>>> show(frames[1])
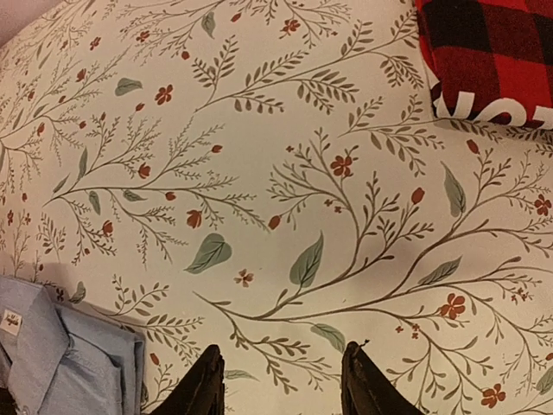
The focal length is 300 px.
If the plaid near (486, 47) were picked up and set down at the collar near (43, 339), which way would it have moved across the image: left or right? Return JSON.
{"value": "left"}

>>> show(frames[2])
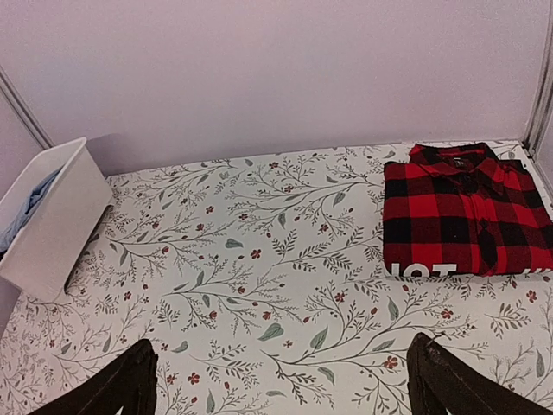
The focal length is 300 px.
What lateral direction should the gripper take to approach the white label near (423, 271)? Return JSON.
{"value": "right"}

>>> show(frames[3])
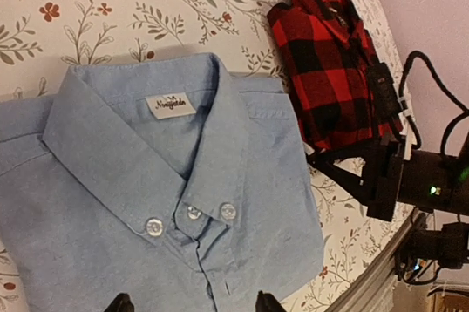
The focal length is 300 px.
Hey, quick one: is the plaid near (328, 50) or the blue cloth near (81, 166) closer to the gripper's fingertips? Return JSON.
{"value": "blue cloth"}

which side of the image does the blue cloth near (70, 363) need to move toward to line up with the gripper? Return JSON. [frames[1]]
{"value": "right"}

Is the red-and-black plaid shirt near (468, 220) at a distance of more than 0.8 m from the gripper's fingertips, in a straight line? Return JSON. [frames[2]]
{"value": false}

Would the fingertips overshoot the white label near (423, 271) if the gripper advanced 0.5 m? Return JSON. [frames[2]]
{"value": true}

